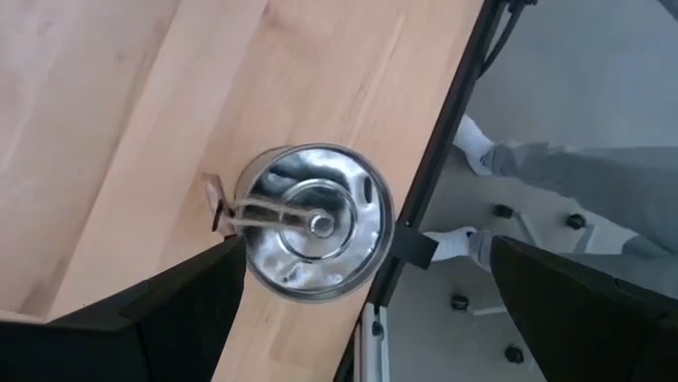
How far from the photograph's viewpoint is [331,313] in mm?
269

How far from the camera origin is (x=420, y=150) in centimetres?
27.6

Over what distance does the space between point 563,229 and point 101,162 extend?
1.691m

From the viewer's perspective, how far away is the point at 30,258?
202 millimetres

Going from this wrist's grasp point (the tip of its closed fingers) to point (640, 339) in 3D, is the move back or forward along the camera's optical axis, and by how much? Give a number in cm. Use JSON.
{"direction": "back", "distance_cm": 4.9}

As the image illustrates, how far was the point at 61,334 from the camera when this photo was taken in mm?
43

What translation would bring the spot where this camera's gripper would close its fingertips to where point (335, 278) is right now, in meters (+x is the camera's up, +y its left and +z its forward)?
(-0.022, 0.013, 0.058)

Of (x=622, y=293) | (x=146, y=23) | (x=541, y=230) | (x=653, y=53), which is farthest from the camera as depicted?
(x=653, y=53)

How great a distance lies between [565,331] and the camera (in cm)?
7.7

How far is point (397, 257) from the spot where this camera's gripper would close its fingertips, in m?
0.176

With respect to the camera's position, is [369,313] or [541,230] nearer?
[369,313]

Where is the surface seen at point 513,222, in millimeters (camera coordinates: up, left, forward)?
(-113, -693, 1381)

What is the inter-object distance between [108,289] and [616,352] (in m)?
0.254

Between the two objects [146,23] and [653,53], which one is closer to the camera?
[146,23]

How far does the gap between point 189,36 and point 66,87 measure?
0.250 ft

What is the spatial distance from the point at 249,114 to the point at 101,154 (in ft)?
0.304

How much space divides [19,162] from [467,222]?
131.2 cm

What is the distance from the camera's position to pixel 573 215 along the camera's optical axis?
4.849 ft

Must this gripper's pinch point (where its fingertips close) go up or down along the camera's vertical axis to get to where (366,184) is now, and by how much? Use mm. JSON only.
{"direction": "up", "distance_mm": 24}

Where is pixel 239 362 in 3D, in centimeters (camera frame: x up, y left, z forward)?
(-12.3, 7.5, 25.0)

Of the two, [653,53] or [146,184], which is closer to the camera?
[146,184]

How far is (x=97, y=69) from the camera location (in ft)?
0.659

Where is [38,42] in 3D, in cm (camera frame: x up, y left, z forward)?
(8.5, 17.0, 19.1)

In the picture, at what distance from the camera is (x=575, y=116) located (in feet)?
4.792

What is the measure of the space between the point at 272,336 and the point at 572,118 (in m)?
1.647

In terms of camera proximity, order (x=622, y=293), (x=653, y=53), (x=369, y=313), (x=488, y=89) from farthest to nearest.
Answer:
(x=653, y=53) → (x=488, y=89) → (x=369, y=313) → (x=622, y=293)

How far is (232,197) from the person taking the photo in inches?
9.23
